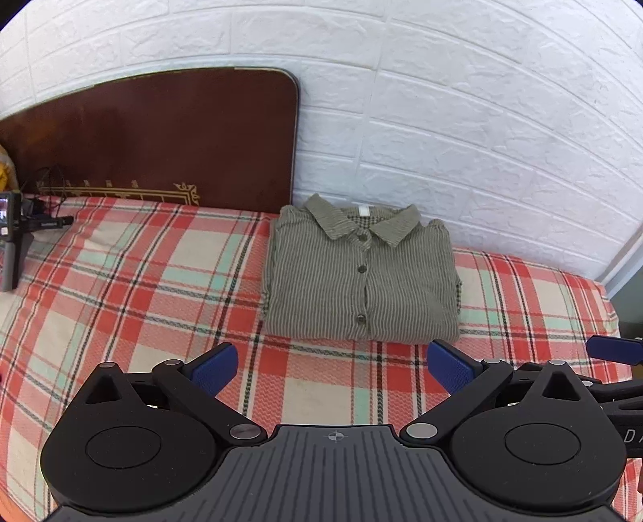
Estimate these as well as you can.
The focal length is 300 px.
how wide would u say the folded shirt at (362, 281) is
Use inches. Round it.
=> 10in
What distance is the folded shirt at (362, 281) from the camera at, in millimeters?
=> 361mm
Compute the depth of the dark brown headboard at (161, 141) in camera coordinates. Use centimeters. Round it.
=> 40cm
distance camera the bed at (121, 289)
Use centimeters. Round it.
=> 36cm
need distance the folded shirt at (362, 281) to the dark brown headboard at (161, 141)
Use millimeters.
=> 387mm
